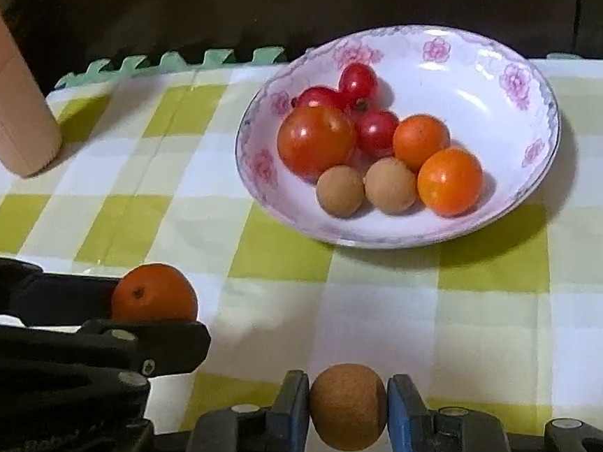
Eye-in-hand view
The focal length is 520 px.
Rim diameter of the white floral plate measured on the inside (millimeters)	176mm
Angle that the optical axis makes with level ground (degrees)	50°
